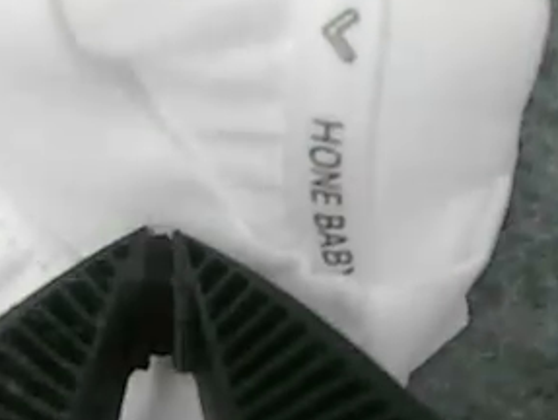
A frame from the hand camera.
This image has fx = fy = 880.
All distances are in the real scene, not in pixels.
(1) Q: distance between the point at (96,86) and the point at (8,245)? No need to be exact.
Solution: They're about 1 inch apart.
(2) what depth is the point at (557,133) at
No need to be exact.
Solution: 5 inches from the camera.
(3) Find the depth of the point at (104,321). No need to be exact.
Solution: Looks like 4 inches.
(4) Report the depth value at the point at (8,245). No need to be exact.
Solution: That's 5 inches.
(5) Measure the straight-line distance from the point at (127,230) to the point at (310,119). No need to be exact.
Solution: Close to 1 inch.
